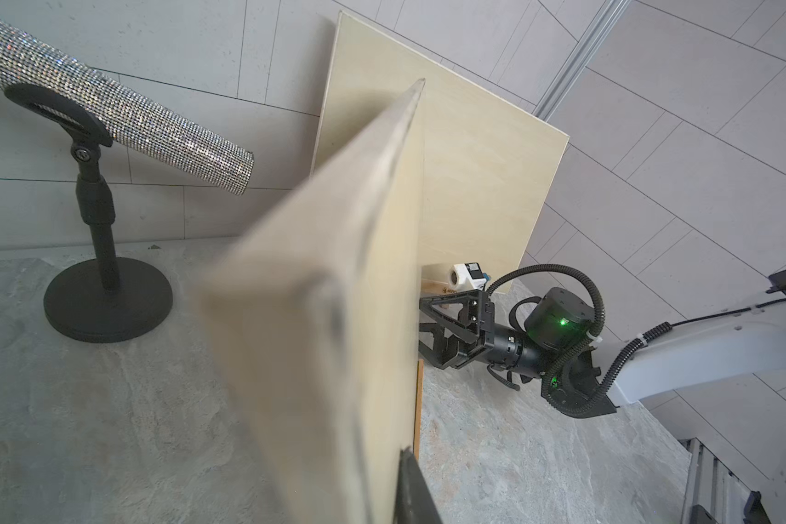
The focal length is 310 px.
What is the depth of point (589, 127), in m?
0.718
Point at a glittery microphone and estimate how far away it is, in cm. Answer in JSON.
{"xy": [133, 123], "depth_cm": 22.8}
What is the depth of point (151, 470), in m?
0.272
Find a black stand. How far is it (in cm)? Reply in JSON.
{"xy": [109, 297], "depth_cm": 34.2}
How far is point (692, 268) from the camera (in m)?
0.629
